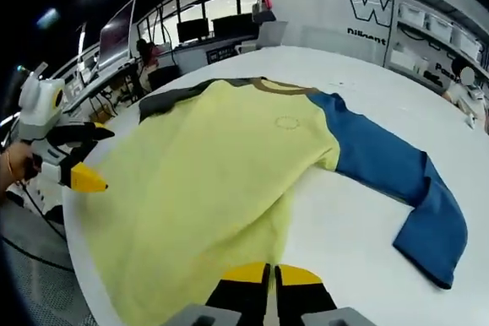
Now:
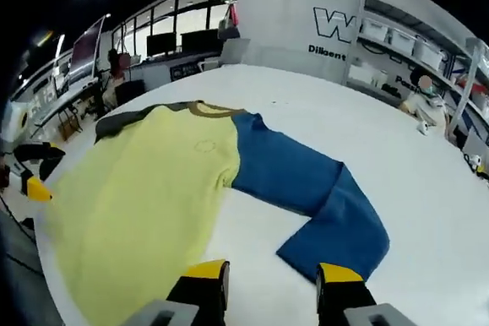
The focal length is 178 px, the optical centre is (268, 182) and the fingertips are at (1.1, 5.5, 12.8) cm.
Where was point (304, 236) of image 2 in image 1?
[413, 226]
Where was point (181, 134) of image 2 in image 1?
[252, 110]
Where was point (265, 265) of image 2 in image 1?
[383, 259]
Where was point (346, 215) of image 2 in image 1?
[442, 208]
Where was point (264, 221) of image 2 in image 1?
[371, 209]
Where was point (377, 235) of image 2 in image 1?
[461, 230]
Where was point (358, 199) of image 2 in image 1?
[447, 192]
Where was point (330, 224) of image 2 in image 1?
[431, 215]
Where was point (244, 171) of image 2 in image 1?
[344, 152]
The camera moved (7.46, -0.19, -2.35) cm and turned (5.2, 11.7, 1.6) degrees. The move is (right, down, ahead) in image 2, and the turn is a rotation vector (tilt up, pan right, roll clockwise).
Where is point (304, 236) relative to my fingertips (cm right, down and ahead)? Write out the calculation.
Same point in image 1: (413, 226)
Lens distortion: too large to triangulate
Depth by eye ≈ 16.8 cm
Right of the camera ≈ 3.5 cm
Down from the camera ≈ 5.3 cm
Offset = (right, down, depth) - fingertips = (3.5, 5.3, 16.8) - (1.1, 5.5, 12.8) = (2.4, -0.2, 4.0) cm
Between the fingers? no
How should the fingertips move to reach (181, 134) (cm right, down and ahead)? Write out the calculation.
Same point in image 1: (252, 110)
Lens distortion: too large to triangulate
Depth by eye ≈ 27.5 cm
Right of the camera ≈ -15.3 cm
Down from the camera ≈ -8.3 cm
Offset = (right, down, depth) - fingertips = (-15.3, -8.3, 27.5) - (1.1, 5.5, 12.8) = (-16.4, -13.8, 14.7) cm
Between the fingers? no
